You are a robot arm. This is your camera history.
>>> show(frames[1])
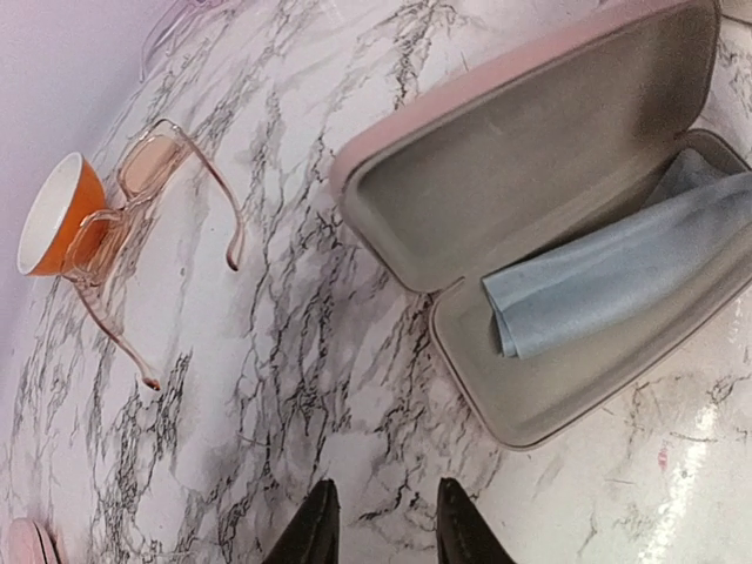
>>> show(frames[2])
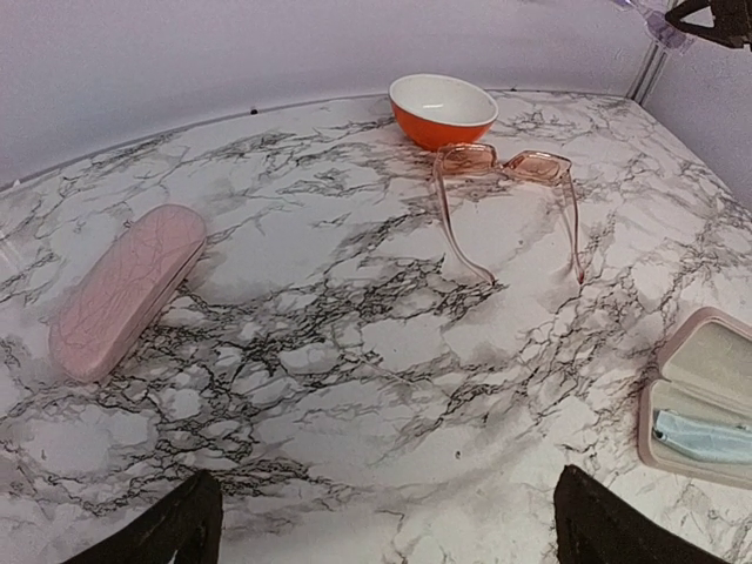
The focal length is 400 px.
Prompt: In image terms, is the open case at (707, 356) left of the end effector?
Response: no

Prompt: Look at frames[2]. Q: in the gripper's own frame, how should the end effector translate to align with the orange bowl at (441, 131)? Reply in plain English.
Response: The horizontal and vertical correction to target the orange bowl at (441, 131) is 5.4 centimetres to the right and 7.7 centimetres up.

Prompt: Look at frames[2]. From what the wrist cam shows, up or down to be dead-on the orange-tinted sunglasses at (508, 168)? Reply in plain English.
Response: For the fingers to point right at the orange-tinted sunglasses at (508, 168), the wrist-cam view says move up.

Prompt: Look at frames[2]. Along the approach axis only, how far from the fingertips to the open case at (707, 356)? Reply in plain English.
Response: Measured along the approach axis, the fingertips are short of the open case at (707, 356) by 12.4 centimetres.

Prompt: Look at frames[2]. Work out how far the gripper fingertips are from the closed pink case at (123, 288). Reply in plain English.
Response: Distance from the claw tips to the closed pink case at (123, 288) is estimated at 23.7 centimetres.

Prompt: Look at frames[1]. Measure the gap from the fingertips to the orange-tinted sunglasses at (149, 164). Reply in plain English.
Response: The gap between the jaw tips and the orange-tinted sunglasses at (149, 164) is about 33.5 centimetres.

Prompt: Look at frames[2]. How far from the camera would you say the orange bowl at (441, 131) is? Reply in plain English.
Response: The orange bowl at (441, 131) lies at roughly 35.9 centimetres from the camera.

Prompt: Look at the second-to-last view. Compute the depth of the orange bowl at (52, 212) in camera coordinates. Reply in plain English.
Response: Seen from the camera, the orange bowl at (52, 212) lies at a depth of 28.7 centimetres.

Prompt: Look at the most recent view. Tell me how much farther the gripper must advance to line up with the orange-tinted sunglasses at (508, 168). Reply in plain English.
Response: The forward distance from the fingertips along the tool axis to the orange-tinted sunglasses at (508, 168) is 35.5 centimetres.

